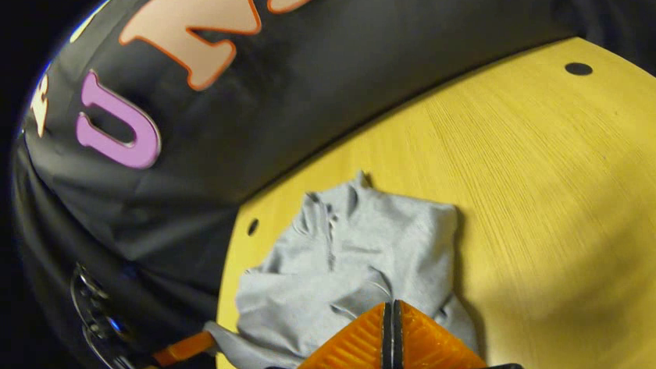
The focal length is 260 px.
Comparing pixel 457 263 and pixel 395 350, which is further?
pixel 457 263

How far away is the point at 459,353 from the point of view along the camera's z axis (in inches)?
2.70

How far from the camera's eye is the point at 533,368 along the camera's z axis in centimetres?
10.8

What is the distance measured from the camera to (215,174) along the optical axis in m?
0.576

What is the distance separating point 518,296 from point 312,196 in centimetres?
39.9

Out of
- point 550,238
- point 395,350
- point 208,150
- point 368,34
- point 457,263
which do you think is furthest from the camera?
point 208,150

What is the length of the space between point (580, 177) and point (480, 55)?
0.340 metres

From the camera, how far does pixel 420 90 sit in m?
0.460

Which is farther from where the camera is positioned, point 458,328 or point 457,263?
point 457,263

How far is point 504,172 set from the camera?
26.1 cm

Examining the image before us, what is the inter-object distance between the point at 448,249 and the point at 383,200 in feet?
0.488

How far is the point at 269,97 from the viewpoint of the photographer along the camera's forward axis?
42.7 centimetres

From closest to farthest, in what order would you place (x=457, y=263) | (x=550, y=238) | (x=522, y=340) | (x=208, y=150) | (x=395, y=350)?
(x=395, y=350)
(x=522, y=340)
(x=550, y=238)
(x=457, y=263)
(x=208, y=150)

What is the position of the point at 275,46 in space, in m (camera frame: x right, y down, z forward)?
(-0.100, -0.251, 0.345)

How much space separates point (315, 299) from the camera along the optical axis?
35.2 centimetres

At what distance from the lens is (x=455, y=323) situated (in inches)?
6.64

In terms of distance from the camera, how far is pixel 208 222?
721 mm

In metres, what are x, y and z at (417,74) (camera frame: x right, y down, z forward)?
(0.157, -0.244, 0.416)

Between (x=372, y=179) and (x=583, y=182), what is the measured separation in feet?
1.094

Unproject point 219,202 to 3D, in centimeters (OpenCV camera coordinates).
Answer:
(-31.9, 5.2, 68.4)

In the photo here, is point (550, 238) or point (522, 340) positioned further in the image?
point (550, 238)

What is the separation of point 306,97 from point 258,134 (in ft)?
0.443

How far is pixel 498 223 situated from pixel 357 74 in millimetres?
357
